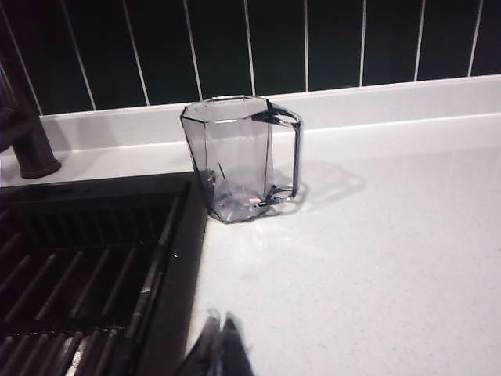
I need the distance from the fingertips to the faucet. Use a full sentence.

The distance from the fingertips to the faucet is 0.437 m.

